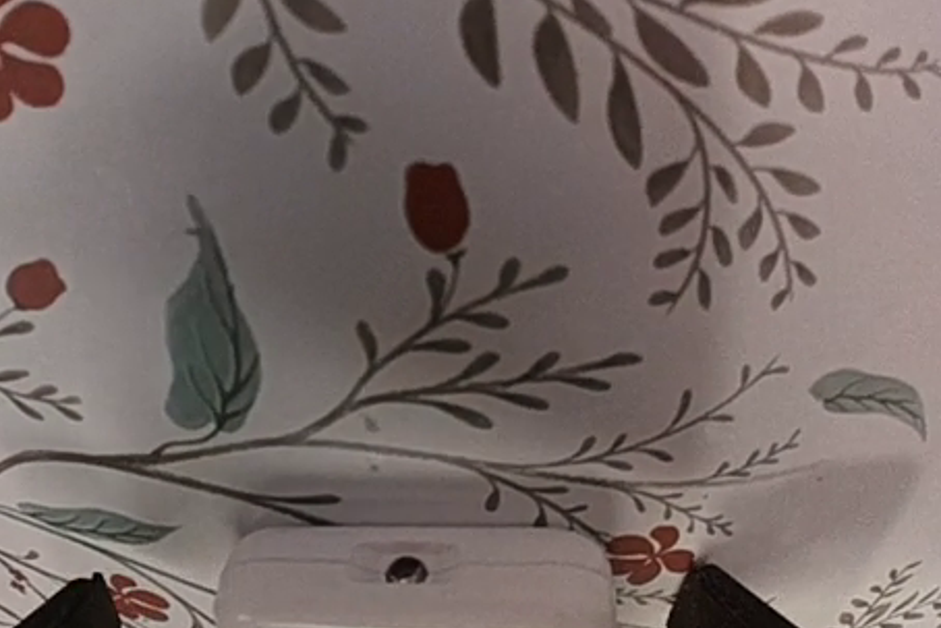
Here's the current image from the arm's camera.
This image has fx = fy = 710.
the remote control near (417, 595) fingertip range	0.017 m
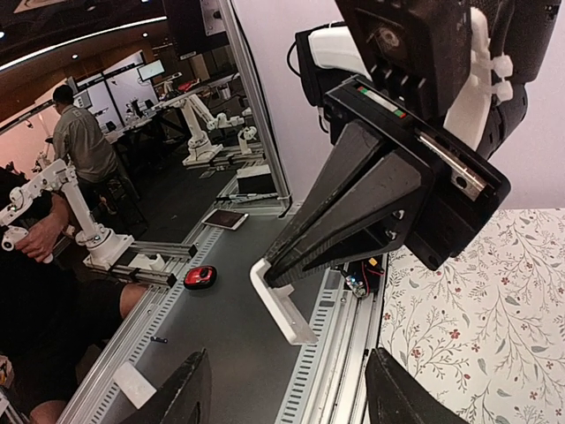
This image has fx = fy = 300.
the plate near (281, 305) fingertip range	0.035 m
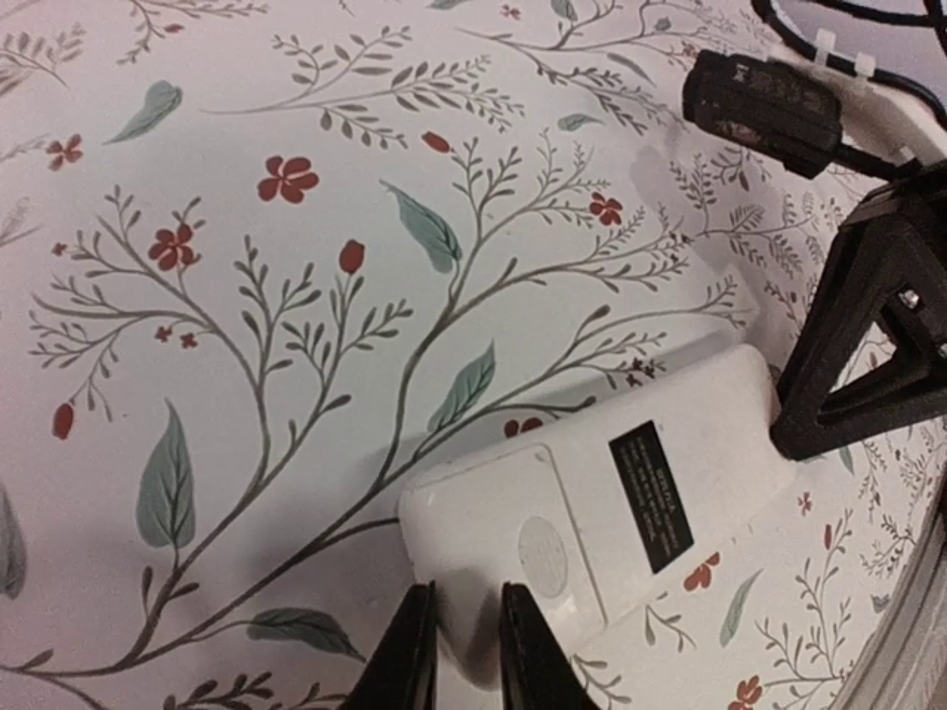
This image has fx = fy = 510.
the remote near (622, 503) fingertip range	0.045 m
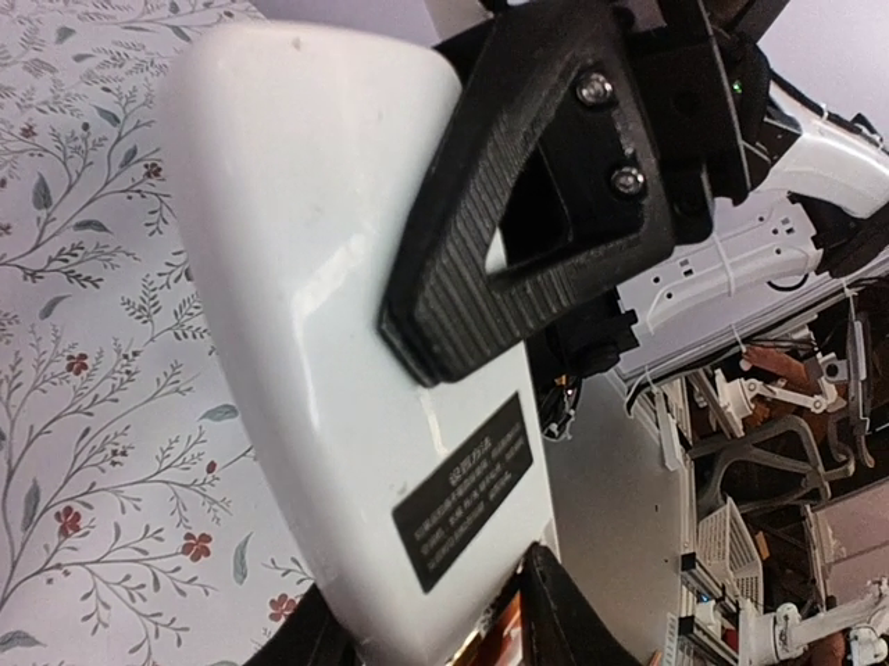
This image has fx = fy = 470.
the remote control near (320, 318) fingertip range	0.068 m
